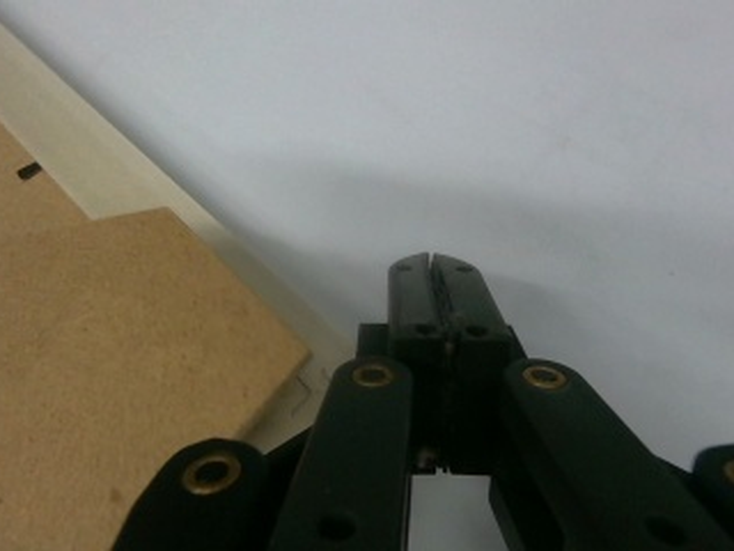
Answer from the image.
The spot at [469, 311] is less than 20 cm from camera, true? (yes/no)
Yes.
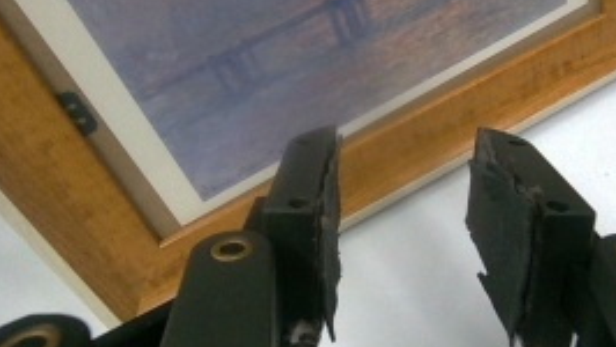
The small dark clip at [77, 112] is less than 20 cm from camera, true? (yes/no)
Yes.
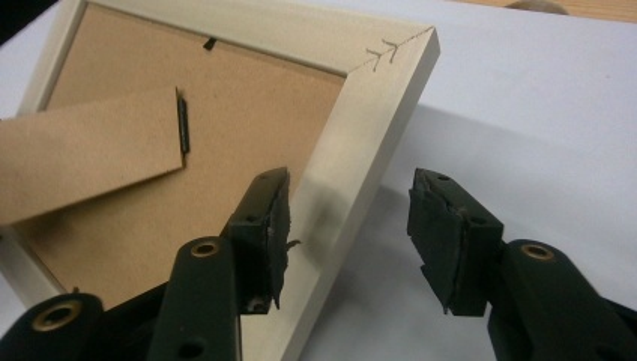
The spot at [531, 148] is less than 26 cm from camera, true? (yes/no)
Yes.
